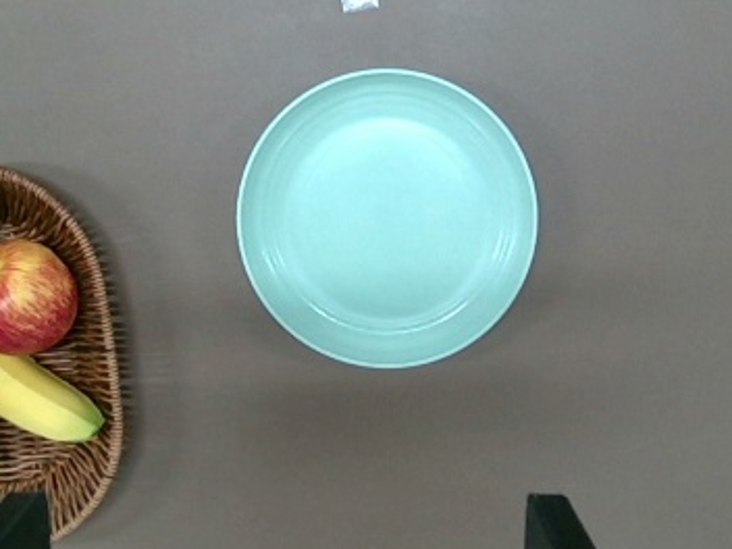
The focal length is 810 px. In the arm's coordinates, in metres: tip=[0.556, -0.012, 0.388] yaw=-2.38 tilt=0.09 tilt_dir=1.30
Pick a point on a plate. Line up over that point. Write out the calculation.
Plate: at (387, 202)
Spot straight below the gripper: (368, 222)
Offset right in the picture: about 0.013 m
Offset up in the picture: about 0.014 m
Picture right, in the arm's axes = (cos(yaw), sin(yaw)) = (cos(-2.38), sin(-2.38)) = (-0.724, -0.690)
Picture up, in the arm's axes = (-sin(yaw), cos(yaw)) = (0.690, -0.724)
Move = offset right * picture right + offset up * picture up = 0.013 * (-0.724, -0.690) + 0.014 * (0.690, -0.724) = (0.000, -0.019) m
Goal = tip + move = (0.556, -0.012) + (0.000, -0.019) = (0.556, -0.031) m
Length of the move = sqrt(0.000^2 + (-0.019)^2) = 0.019 m
Lined up already (within 0.02 m)? 0.019 < 0.02, so yes
